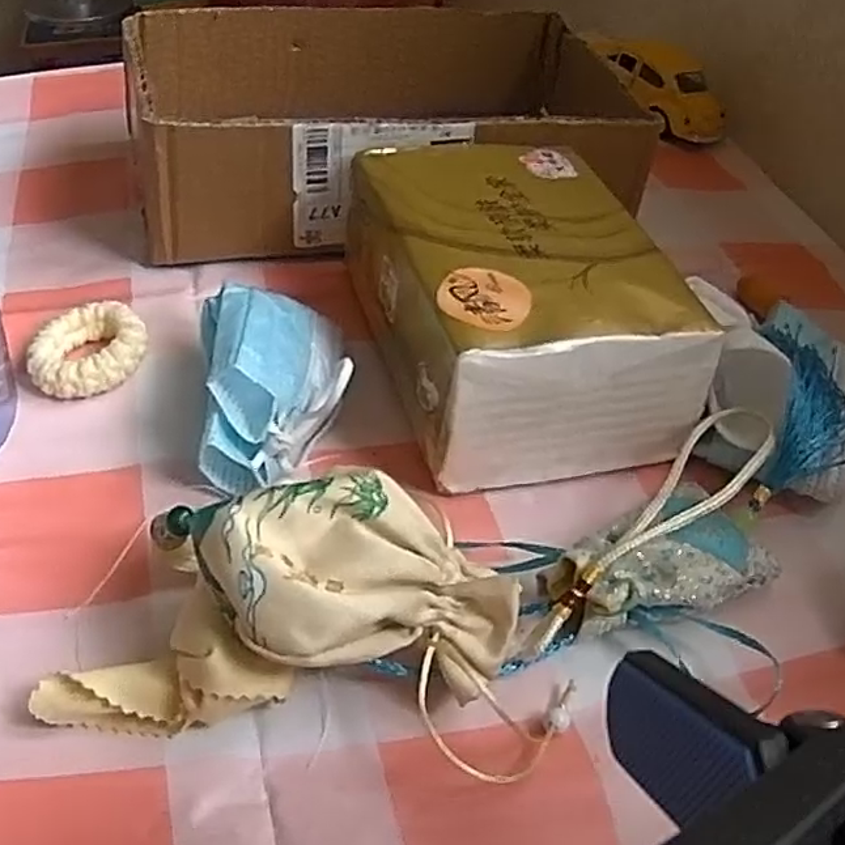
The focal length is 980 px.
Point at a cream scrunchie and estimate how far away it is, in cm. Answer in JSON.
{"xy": [117, 336], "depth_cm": 36.2}
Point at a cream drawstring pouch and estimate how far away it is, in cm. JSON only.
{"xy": [319, 573], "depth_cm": 24.2}
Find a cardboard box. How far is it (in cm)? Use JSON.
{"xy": [225, 160], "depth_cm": 37.4}
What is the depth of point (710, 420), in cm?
31.2
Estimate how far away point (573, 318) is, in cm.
29.1
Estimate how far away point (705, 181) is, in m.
0.494
